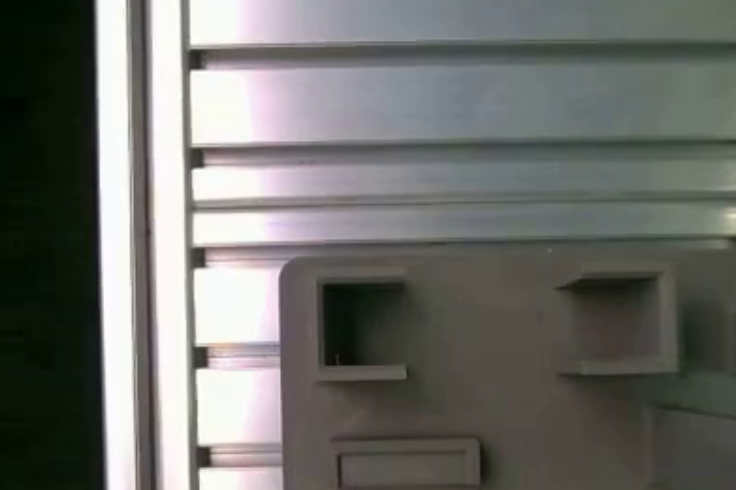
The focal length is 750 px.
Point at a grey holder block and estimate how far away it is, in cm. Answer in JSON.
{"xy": [625, 302], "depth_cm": 28.2}
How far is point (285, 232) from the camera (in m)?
0.299
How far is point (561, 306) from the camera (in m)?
0.293
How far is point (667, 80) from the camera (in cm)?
30.2
